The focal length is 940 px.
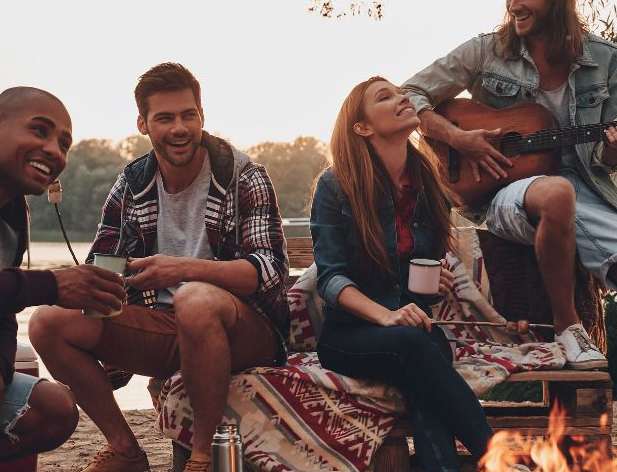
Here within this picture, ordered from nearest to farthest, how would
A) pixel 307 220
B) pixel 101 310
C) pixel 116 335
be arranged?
pixel 101 310 < pixel 116 335 < pixel 307 220

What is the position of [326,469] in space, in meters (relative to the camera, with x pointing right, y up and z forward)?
(0.08, -0.99, 3.99)

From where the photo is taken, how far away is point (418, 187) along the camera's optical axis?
4339 mm

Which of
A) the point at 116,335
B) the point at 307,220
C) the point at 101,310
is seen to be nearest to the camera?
the point at 101,310

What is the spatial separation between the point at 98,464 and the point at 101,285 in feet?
4.82

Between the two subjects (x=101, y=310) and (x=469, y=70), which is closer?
(x=101, y=310)

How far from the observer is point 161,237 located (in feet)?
14.2

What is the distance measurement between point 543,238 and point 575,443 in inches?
36.7

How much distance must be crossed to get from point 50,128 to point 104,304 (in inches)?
24.1

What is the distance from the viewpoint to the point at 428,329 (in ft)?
12.6

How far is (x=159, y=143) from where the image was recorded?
4244mm

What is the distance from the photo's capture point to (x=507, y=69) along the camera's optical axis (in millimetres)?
4882

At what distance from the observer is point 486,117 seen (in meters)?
4.92

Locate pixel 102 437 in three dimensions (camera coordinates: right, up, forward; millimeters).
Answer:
(-1209, -1183, 5471)

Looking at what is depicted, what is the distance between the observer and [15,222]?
3241 millimetres

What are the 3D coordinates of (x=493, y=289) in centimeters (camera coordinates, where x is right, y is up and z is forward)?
(93, -27, 477)

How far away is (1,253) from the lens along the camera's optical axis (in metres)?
3.20

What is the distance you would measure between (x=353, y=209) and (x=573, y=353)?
1.19 m

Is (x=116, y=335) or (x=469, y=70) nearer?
(x=116, y=335)

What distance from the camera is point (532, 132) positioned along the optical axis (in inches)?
189

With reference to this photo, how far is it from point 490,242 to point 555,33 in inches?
43.3

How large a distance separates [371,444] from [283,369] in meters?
0.50
